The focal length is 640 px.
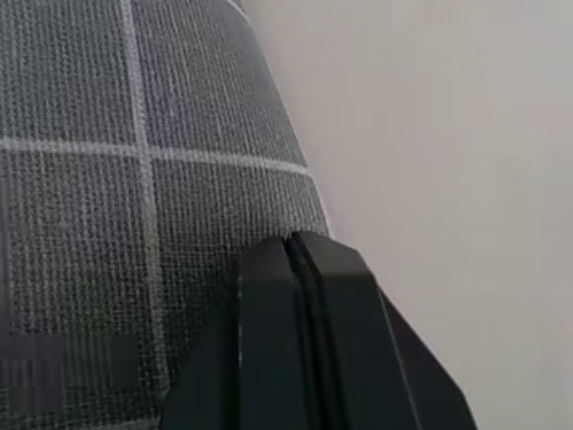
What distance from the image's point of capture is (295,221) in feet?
0.331

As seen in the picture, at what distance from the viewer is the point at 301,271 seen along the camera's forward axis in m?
0.077

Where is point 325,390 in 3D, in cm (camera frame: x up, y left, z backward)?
(-1.7, -0.4, -6.3)

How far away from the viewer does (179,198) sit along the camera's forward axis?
9.1 cm

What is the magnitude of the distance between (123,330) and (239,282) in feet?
0.058

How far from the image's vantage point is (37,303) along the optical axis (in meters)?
0.077

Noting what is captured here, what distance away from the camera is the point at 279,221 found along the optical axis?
0.323 ft

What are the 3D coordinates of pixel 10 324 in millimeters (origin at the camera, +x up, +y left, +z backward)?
(-13, 33, -74)

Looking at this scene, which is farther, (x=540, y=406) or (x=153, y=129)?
(x=540, y=406)

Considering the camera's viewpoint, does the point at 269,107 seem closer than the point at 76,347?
No

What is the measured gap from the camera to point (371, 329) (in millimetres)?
68

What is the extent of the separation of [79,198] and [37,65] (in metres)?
0.022

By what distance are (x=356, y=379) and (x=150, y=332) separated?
31mm

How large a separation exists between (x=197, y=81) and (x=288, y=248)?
0.034 metres

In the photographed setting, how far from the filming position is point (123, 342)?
0.263ft

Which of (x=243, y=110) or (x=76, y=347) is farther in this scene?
(x=243, y=110)

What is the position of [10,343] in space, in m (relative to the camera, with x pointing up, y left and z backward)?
(-0.015, 0.032, -0.072)

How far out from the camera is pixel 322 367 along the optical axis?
0.212 feet

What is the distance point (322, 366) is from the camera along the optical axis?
6.5 cm

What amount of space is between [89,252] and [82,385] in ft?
0.058

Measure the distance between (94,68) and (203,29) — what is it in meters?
0.024
